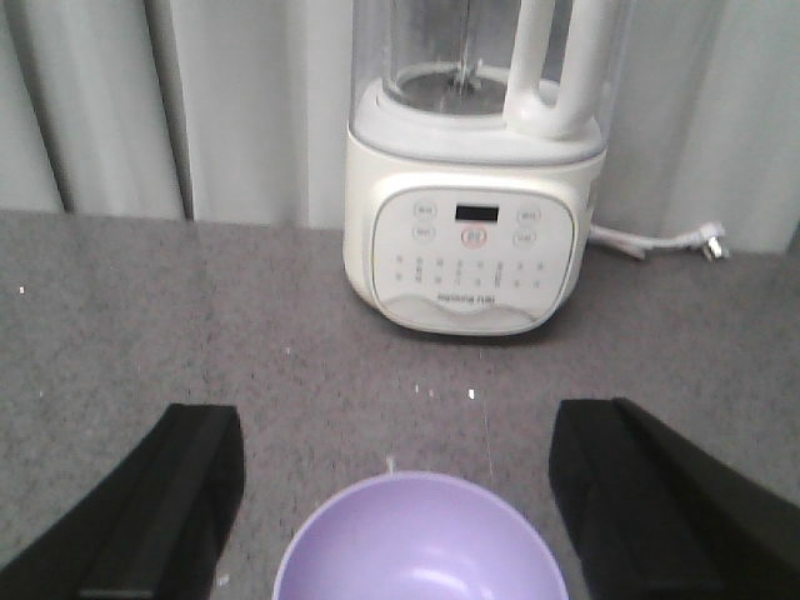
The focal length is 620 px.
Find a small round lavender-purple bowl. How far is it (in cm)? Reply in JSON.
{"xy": [401, 536], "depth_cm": 33.6}
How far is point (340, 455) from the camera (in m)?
0.419
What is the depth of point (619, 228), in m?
0.648
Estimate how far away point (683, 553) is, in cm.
7.4
